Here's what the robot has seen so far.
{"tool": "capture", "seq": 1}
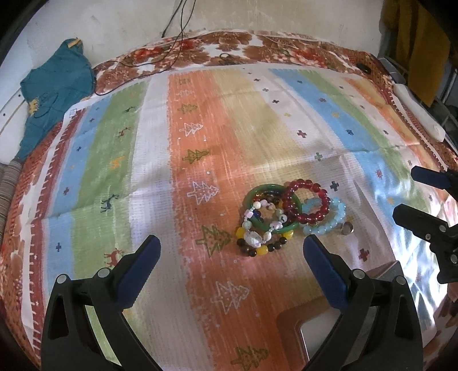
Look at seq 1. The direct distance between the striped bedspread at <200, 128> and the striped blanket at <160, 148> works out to 7.9 centimeters.
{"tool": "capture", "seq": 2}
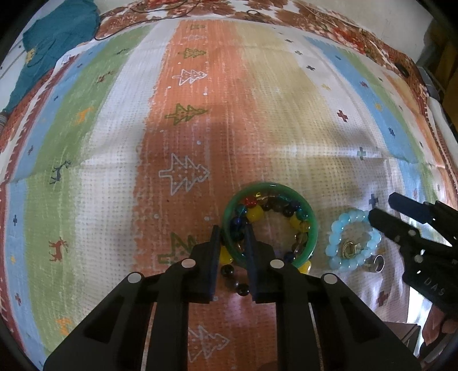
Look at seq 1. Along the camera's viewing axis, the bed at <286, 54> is 54.3 centimeters out.
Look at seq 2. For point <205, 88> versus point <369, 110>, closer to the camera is point <205, 88>.
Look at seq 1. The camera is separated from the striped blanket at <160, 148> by 27.1 centimeters.
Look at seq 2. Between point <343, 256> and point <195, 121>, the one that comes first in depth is point <343, 256>.
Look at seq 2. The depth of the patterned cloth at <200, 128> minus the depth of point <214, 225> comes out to 3.7 centimeters.
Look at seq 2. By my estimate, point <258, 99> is 17.6 centimeters from the camera.
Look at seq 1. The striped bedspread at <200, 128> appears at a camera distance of 29.7 centimeters.
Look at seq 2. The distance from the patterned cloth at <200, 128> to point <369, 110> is 27.6 centimeters.
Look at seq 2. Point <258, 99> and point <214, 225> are 14.3 centimeters apart.
